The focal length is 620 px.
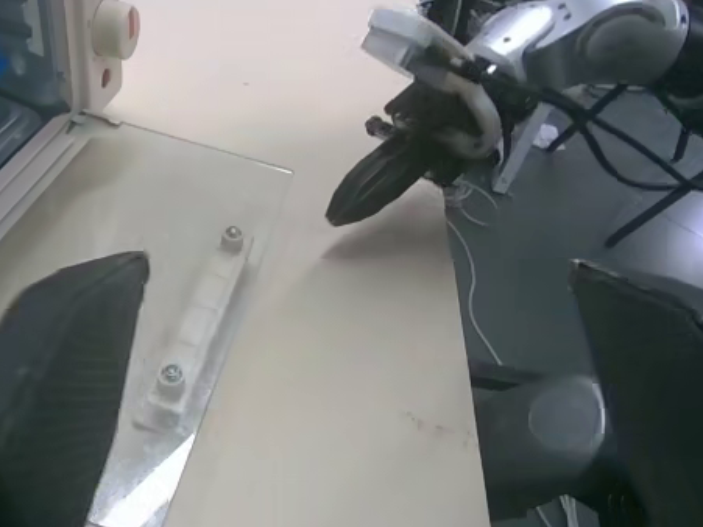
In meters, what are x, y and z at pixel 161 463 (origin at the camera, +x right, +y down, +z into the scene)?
(-0.080, 0.085, 0.258)

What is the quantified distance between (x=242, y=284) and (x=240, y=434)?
91mm

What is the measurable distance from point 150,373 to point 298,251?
0.384 ft

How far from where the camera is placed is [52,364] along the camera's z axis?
2.54 inches

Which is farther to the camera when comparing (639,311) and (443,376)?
(443,376)

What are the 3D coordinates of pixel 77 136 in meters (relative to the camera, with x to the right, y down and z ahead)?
(-0.163, -0.076, 0.354)

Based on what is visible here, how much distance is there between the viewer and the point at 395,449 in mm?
287

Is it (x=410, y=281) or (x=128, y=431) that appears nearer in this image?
(x=128, y=431)

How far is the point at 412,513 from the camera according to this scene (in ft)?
0.877

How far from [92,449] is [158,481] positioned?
7.66 inches

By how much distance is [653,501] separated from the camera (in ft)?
0.261

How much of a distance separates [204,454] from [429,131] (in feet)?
0.745

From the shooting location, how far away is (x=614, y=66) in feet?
1.234

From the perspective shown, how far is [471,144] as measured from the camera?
0.378 metres

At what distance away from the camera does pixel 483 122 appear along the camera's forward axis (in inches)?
14.44

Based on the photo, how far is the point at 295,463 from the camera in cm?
27.1

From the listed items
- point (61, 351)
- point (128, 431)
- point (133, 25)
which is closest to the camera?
point (61, 351)

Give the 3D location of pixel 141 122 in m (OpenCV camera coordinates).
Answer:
(-0.147, -0.099, 0.418)

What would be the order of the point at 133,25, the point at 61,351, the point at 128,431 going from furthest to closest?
the point at 133,25
the point at 128,431
the point at 61,351

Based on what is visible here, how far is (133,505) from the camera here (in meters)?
0.244

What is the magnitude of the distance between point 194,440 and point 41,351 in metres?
0.218

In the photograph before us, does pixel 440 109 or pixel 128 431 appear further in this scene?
pixel 440 109

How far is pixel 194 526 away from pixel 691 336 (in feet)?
0.723
